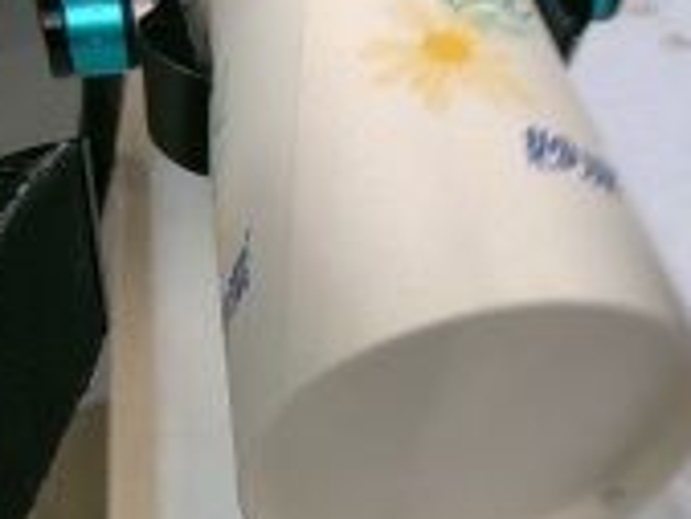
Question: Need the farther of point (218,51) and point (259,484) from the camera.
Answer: Point (218,51).

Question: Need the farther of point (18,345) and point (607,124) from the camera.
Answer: Point (607,124).

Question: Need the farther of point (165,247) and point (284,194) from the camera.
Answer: Point (165,247).

